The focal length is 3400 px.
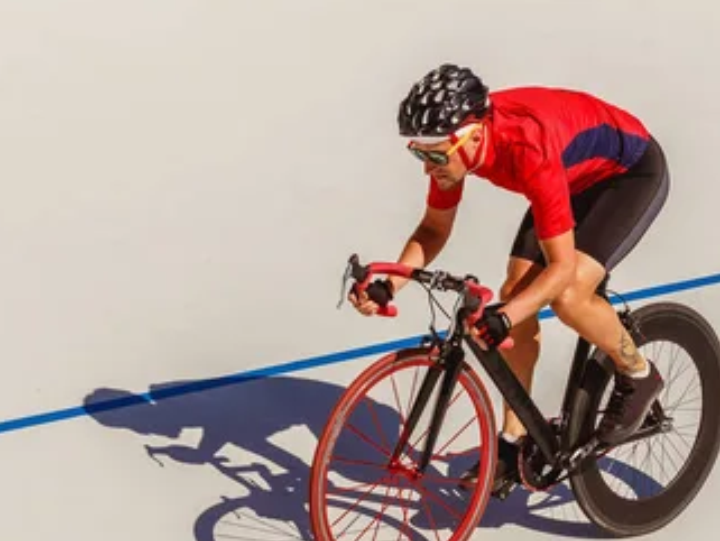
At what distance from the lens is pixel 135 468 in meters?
11.5

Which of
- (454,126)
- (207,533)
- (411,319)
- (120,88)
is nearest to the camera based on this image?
(454,126)

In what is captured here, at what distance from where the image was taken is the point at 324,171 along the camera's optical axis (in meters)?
15.2

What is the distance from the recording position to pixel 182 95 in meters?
16.3

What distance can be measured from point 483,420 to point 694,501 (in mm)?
1475

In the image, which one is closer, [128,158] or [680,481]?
[680,481]

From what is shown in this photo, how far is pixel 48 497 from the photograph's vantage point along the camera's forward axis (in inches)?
443

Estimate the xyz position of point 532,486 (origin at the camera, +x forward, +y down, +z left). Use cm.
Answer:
(1071, 68, -54)

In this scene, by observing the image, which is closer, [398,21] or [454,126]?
[454,126]

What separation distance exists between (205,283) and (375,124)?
2.52 metres

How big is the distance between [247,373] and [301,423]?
0.59m

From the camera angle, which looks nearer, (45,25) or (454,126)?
(454,126)

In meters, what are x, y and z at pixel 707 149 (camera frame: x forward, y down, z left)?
(15.87, -0.57, -1.63)

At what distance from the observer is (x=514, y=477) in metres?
10.8

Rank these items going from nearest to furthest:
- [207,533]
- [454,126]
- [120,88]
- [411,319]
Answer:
[454,126] < [207,533] < [411,319] < [120,88]

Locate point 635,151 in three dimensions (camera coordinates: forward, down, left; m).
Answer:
(10.54, -0.37, -0.86)

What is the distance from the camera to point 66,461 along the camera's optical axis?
1161cm

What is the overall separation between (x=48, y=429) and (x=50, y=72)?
485 cm

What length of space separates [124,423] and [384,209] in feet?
9.81

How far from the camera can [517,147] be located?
9637 millimetres

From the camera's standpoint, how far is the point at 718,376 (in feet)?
36.9

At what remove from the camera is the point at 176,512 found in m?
11.1

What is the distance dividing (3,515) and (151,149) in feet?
15.0
